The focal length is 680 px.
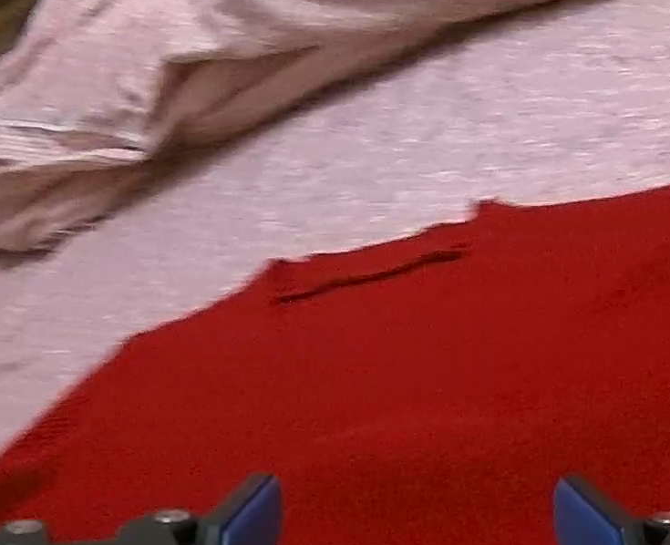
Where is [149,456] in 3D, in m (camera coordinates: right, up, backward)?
(-0.101, -0.096, -0.344)

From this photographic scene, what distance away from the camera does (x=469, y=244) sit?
0.35 meters

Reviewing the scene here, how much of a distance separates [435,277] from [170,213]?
359 mm

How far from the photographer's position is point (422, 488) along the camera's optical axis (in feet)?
0.77

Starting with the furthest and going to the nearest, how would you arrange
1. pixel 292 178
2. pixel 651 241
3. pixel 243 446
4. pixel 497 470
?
pixel 292 178
pixel 243 446
pixel 651 241
pixel 497 470

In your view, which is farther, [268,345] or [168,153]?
[168,153]

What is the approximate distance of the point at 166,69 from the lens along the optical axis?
632mm

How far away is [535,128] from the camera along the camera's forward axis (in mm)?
435

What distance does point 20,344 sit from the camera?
0.59 m

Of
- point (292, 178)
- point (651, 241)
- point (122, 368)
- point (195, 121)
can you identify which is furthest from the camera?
point (195, 121)

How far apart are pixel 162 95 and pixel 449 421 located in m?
0.52

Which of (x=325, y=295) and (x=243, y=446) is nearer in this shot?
(x=243, y=446)

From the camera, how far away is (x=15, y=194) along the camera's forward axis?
0.74 meters

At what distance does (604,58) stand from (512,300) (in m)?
0.27

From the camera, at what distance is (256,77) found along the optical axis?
64.4 centimetres

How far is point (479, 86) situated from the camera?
0.52m

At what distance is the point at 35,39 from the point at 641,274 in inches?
50.57

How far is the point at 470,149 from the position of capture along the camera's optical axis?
1.485 ft

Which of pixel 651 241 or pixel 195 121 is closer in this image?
pixel 651 241

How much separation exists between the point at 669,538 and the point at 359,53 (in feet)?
1.96

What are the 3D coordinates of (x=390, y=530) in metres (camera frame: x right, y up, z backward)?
(0.019, -0.094, -0.234)

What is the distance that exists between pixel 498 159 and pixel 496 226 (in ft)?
0.31

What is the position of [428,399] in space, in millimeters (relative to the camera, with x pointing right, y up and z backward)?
(38, -52, -275)
